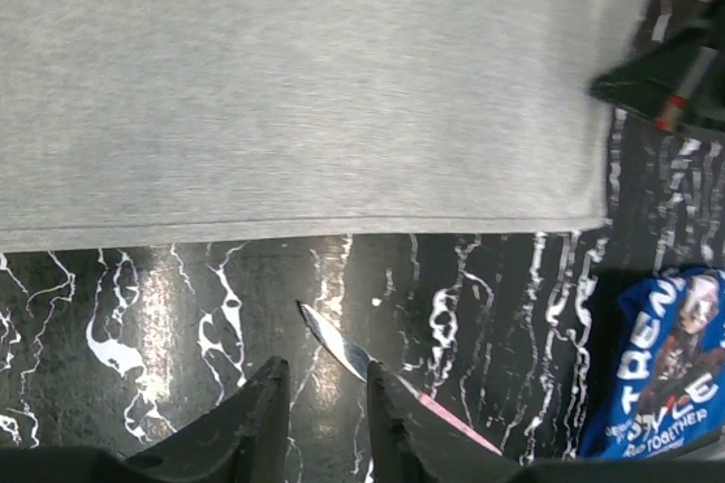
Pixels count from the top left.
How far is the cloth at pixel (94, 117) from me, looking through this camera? 0.226 metres
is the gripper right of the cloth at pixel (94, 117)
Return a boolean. true
